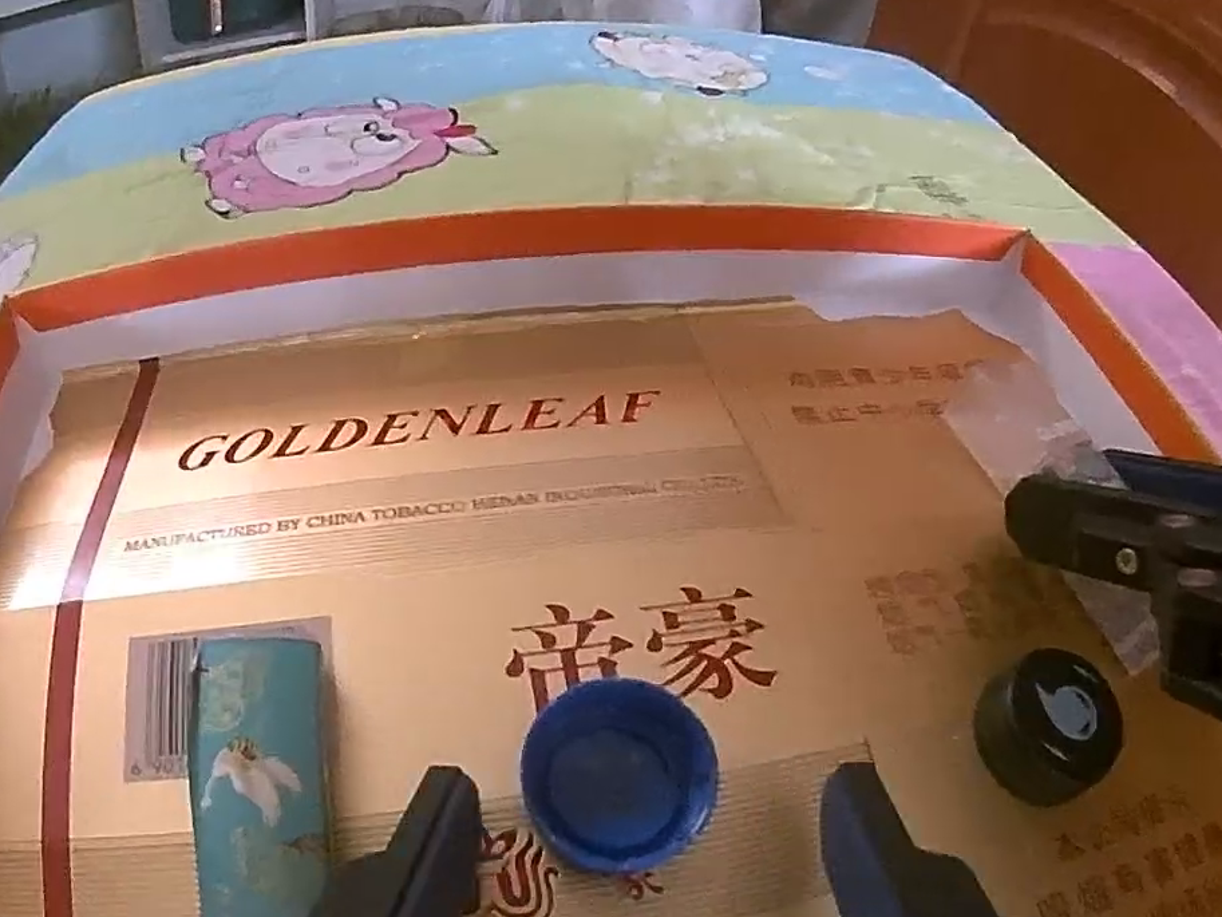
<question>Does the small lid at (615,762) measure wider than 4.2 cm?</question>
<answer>no</answer>
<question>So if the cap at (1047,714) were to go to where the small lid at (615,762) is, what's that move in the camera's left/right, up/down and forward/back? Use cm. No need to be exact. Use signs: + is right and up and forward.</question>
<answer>-8, 0, -1</answer>
